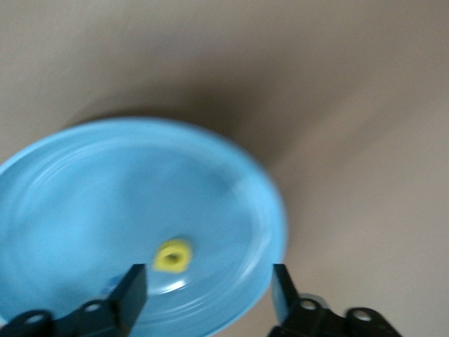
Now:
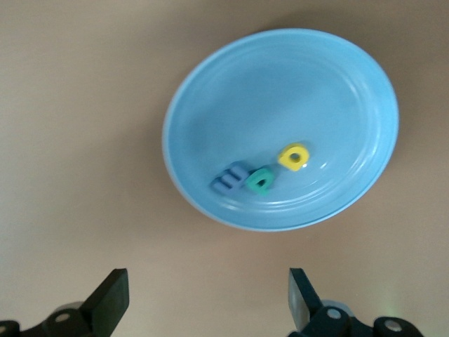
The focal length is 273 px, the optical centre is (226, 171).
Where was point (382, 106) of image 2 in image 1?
[250, 179]
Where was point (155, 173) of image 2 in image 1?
hidden
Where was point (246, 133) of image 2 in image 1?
[107, 245]
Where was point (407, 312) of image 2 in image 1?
out of view
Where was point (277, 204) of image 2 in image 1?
[184, 310]
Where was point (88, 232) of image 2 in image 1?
out of view
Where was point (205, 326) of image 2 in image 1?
out of view
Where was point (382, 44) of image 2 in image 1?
[227, 111]
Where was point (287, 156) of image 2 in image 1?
[167, 259]
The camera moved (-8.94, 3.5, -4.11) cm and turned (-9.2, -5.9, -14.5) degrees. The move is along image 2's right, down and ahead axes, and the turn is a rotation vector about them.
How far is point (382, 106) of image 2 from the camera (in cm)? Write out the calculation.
Same point in image 1: (250, 179)
Lens distortion: small
Without the rotation = (250, 179) rotated by (9.2, 5.9, 14.5) degrees = (281, 145)
Parallax in x = 281 - 382 = -101 px
Pixels from centre = 281 - 226 = 55 px
Depth = (focal length · move right - pixels from centre · move ahead) / parallax = (273 · (-8.94) - 55 · (-4.11)) / (-101) = (-2440.62 - (-226.05)) / (-101) = -2214.57 / (-101) = 21.9 cm
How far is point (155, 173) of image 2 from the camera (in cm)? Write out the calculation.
Same point in image 1: hidden, so can't triangulate
Depth ≈ 28.3 cm
